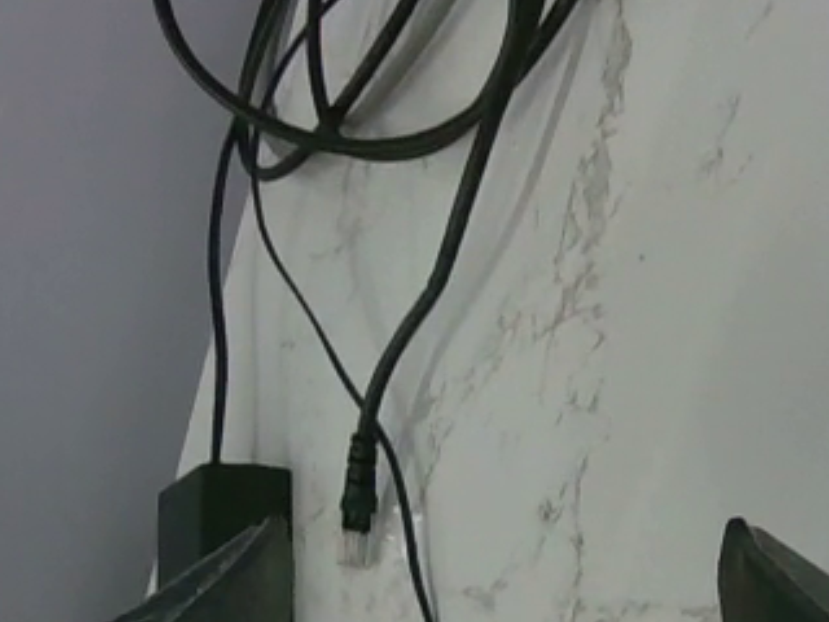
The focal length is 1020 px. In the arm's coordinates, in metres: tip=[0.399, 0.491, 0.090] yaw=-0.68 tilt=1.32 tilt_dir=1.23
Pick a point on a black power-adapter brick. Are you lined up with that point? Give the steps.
Black power-adapter brick: pixel (218, 498)
Spot straight below the gripper: (818, 581)
Error right in the image ≈ -0.247 m
Error up in the image ≈ 0.054 m
Image right, in the arm's axes = (cos(yaw), sin(yaw)) = (cos(-0.68), sin(-0.68)) = (0.778, -0.629)
Image up, in the arm's axes = (-sin(yaw), cos(yaw)) = (0.629, 0.778)
Move = error right * image right + error up * image up = -0.247 * (0.778, -0.629) + 0.054 * (0.629, 0.778) = (-0.158, 0.197) m
New position = tip + move = (0.399, 0.491) + (-0.158, 0.197) = (0.241, 0.688) m
Length of the move = sqrt((-0.158)^2 + 0.197^2) = 0.253 m
Lined up (within 0.02 m)? 0.253 >= 0.02, so no
